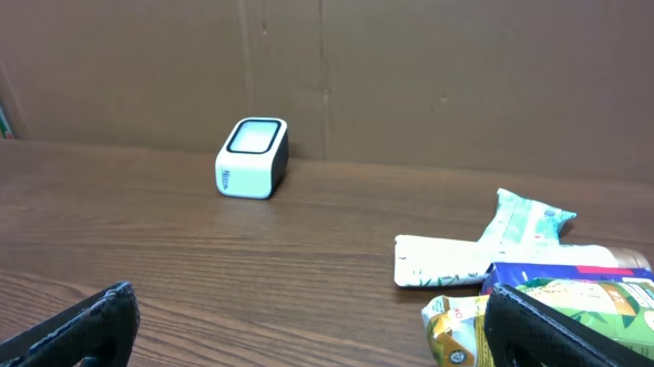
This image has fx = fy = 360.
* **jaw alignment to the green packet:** 176 mm to the right / 85 mm down
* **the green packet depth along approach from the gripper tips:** 82 mm
